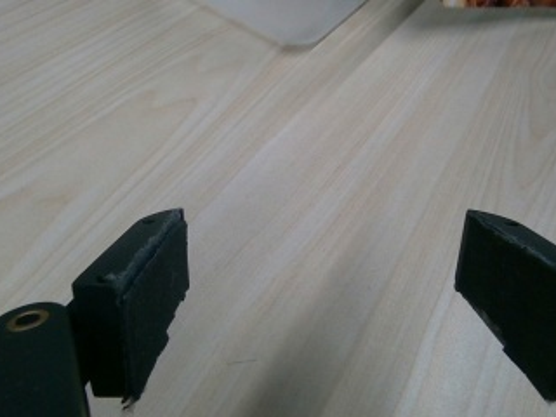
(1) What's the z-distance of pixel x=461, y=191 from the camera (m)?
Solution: 0.184
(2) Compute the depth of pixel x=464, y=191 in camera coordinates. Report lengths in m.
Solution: 0.185
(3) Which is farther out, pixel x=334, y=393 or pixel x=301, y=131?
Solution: pixel x=301, y=131
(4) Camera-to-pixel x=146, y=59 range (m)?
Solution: 0.217
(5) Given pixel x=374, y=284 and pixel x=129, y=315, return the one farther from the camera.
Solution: pixel x=374, y=284
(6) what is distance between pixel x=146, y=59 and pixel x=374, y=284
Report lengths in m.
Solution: 0.175
